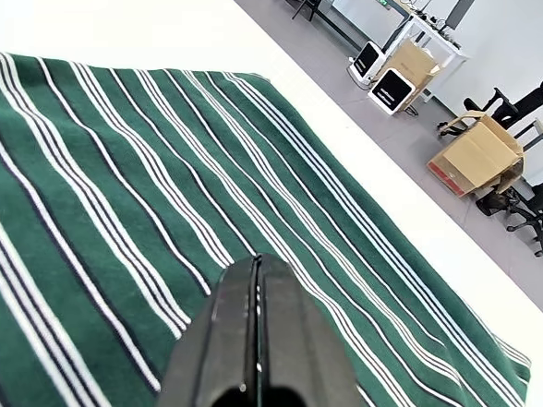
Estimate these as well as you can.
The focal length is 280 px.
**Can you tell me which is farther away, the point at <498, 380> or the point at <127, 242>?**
point at <498, 380>

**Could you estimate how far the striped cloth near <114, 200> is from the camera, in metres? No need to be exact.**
0.15

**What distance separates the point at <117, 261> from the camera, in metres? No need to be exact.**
0.13

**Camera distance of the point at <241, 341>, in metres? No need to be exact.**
0.06

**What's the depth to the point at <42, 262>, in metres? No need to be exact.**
0.12

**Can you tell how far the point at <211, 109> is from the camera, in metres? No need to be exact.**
0.25

